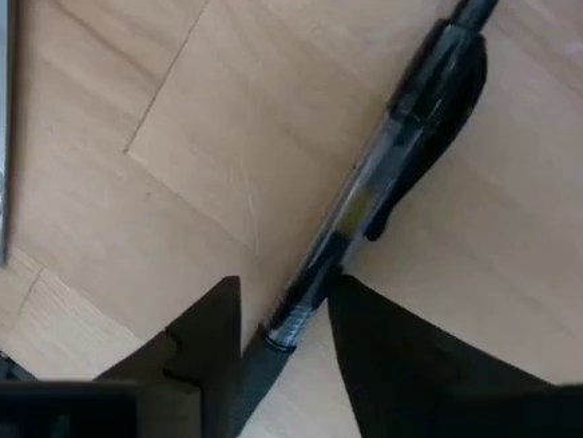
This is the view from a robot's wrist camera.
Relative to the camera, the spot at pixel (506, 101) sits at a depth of 9.1 cm.
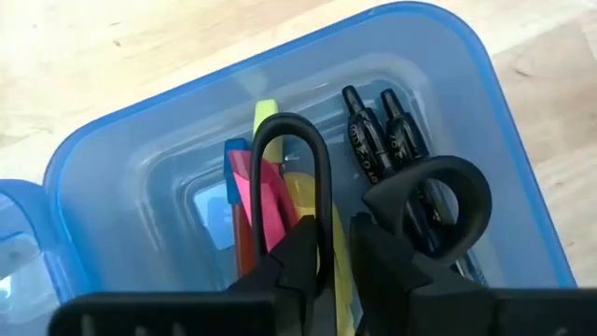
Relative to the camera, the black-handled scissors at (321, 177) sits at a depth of 9.6 cm.
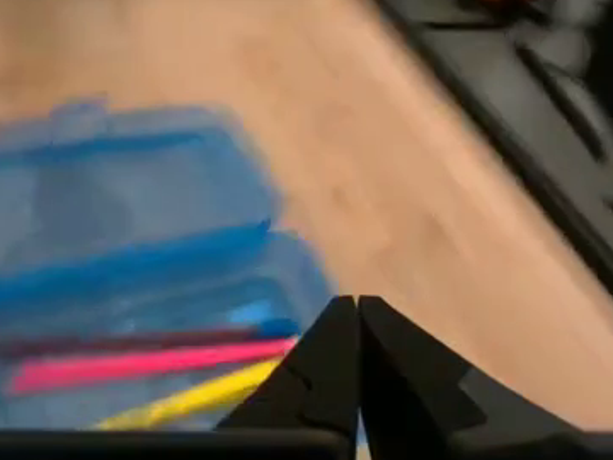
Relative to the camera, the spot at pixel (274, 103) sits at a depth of 49.1 cm.
